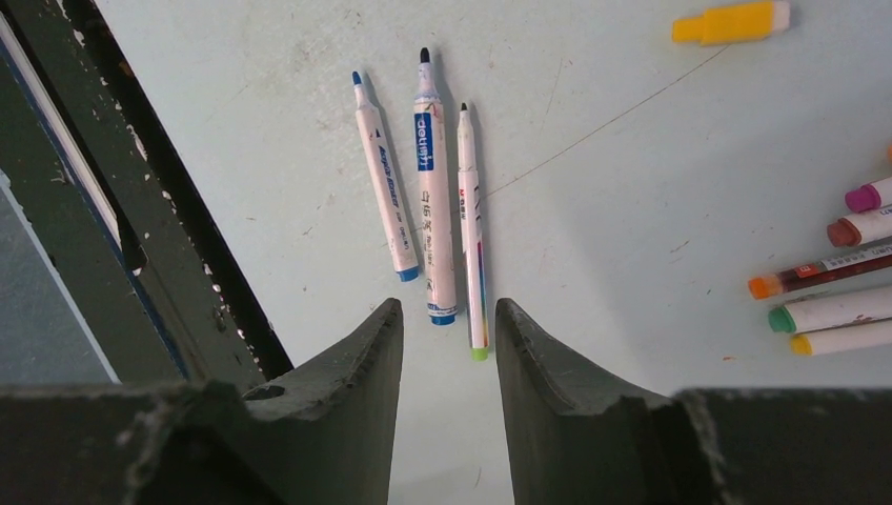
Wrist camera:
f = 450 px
Give me the fingertip distance to the blue cap at pixel (x=407, y=276). Round it.
0.10 meters.
from the fingertips, is the white pen at pixel (x=376, y=146) under 0.1 meters away
Reply YES or NO.
NO.
